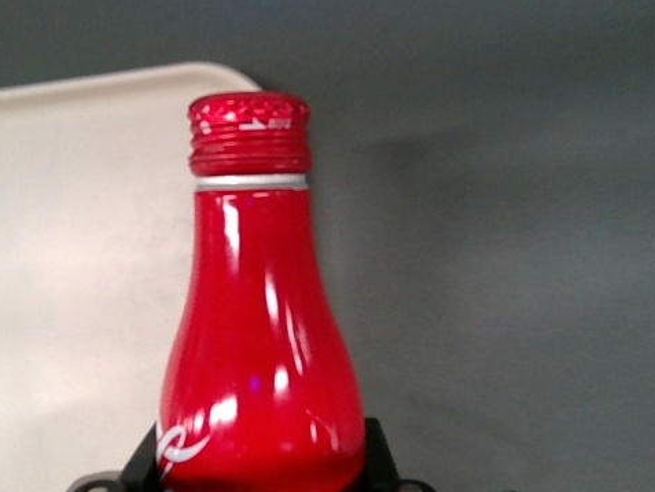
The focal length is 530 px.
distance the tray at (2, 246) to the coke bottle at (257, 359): 0.170 meters
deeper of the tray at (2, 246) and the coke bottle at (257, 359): the tray
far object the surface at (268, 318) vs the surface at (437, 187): the surface at (437, 187)
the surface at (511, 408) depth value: 0.234 meters
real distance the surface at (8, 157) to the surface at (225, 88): 0.098 meters
